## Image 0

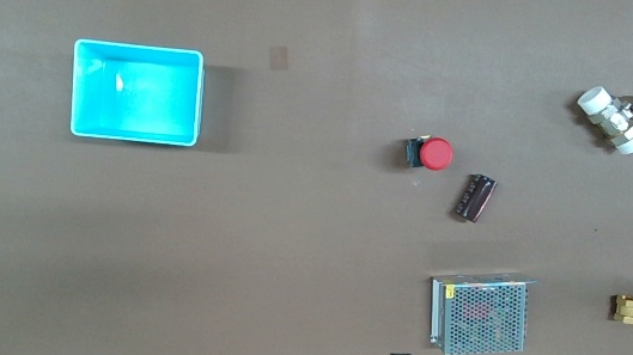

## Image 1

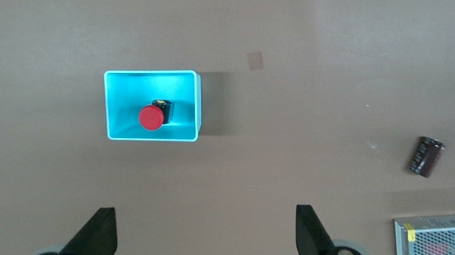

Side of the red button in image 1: left.
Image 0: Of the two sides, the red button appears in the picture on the right.
